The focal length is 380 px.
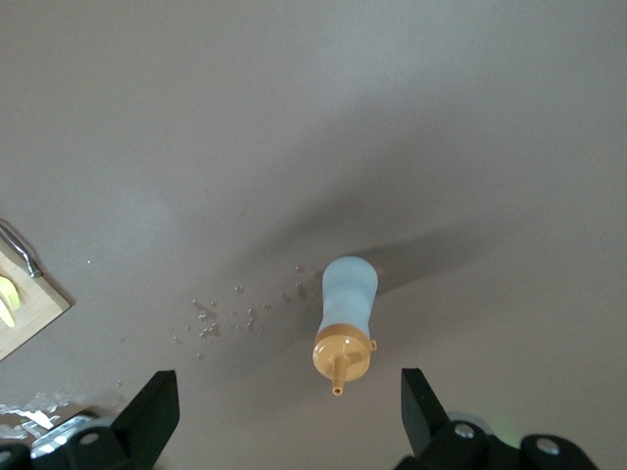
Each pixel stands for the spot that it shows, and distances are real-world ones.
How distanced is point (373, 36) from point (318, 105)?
8.9cm

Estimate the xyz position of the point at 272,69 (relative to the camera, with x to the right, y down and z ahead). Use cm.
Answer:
(-4.7, -18.4, 41.5)

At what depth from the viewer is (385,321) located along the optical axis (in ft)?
1.671

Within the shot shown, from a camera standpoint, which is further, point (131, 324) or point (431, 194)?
point (131, 324)

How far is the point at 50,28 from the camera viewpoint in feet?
1.418

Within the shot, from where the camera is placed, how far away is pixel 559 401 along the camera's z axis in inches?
20.35

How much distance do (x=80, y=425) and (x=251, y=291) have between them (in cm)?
40.0

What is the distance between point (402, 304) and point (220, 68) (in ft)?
1.185

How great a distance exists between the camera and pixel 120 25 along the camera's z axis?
0.420 meters

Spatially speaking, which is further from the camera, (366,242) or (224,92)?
(366,242)

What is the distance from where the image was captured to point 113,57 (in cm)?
43.4

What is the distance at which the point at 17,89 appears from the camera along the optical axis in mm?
464

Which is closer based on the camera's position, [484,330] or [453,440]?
[453,440]

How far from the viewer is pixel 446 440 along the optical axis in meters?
0.101

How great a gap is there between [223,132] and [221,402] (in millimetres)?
423

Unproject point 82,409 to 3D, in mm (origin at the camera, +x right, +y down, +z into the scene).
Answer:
(-407, 303, 656)

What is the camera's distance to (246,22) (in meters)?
0.402

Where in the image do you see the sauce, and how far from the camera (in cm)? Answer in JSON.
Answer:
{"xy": [345, 313], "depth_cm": 37.4}
